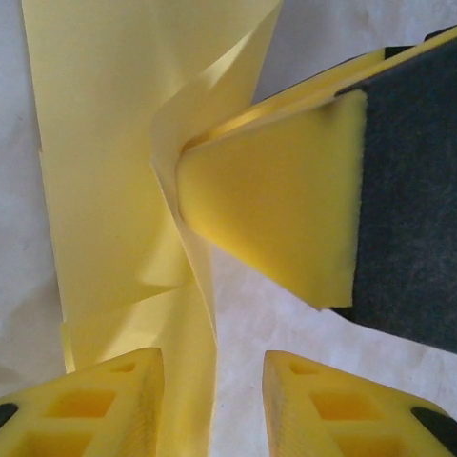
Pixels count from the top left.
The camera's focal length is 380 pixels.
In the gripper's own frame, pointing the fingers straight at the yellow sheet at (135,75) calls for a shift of 0.023 meters to the left and 0.065 meters up.
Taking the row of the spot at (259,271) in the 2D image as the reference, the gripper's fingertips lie below it.
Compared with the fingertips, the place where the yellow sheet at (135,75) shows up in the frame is higher.
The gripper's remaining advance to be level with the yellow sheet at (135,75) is 0.049 meters.
